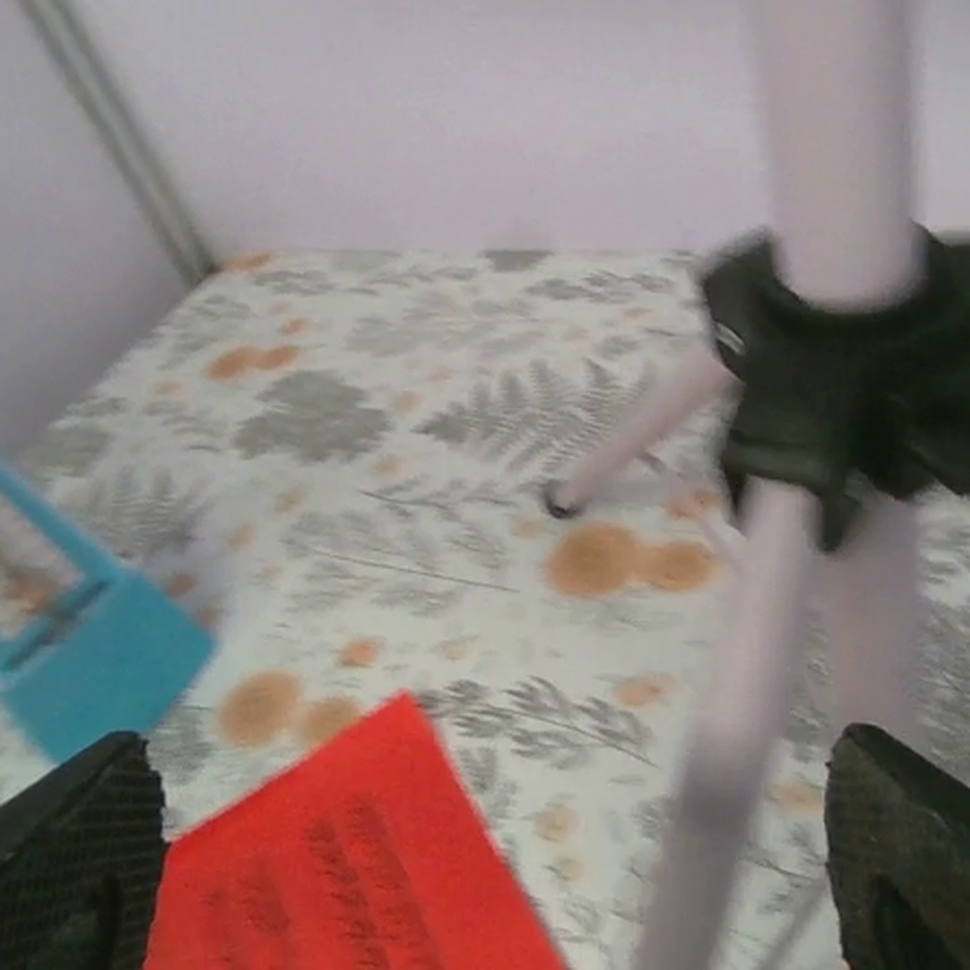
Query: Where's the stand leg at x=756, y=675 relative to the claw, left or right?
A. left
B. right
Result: B
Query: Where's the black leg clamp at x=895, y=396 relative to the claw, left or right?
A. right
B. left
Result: A
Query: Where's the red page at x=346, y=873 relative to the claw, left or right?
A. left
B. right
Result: A
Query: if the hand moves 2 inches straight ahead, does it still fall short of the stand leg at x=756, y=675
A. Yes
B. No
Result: B
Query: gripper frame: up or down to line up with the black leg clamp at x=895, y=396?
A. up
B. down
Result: A
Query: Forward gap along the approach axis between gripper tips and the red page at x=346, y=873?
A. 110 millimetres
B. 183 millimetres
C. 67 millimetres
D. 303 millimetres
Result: B
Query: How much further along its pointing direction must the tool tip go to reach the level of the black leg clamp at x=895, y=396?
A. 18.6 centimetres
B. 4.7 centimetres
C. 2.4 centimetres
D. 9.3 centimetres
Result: B
